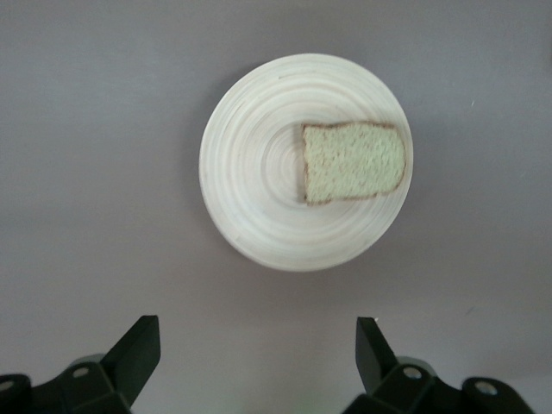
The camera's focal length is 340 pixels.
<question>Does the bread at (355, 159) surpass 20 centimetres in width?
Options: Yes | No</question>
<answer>No</answer>
